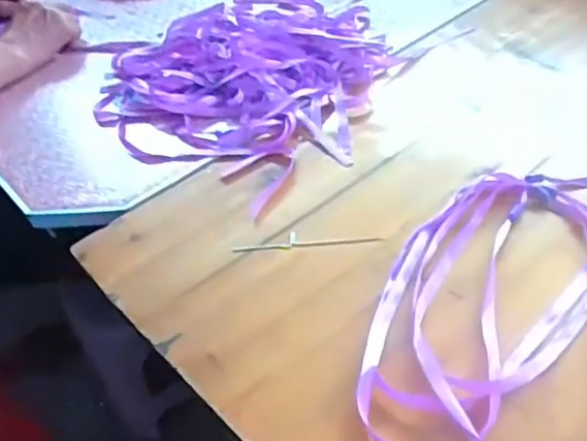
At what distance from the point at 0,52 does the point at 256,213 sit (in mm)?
443

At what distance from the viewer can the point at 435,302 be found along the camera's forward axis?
419mm

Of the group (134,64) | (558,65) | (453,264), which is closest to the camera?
(453,264)

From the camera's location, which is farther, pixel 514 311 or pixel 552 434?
pixel 514 311

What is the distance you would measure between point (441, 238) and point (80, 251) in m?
0.30

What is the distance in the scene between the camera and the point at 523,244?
450 mm

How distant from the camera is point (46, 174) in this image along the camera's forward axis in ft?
1.99

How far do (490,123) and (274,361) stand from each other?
0.35 meters

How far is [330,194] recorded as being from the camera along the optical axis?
0.53 m

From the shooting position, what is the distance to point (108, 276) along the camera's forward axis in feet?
1.58

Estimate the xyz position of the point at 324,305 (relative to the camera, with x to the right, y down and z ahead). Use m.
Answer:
(0.023, 0.062, 0.428)

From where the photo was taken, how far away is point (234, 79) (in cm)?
66.4

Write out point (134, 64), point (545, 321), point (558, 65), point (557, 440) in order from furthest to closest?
point (134, 64) > point (558, 65) > point (545, 321) > point (557, 440)

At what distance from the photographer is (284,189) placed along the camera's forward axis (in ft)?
1.78

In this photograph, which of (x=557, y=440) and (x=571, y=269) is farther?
(x=571, y=269)

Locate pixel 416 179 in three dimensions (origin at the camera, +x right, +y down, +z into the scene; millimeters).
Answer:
(112, -37, 537)

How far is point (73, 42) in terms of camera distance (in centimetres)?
84.8

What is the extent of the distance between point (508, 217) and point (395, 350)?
0.15m

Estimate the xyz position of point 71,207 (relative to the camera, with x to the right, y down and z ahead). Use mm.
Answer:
(-210, -12, 565)

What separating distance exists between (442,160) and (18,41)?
0.55 meters

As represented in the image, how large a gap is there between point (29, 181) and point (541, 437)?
50.7 cm

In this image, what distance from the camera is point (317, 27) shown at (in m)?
0.74

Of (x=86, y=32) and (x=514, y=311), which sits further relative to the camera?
(x=86, y=32)
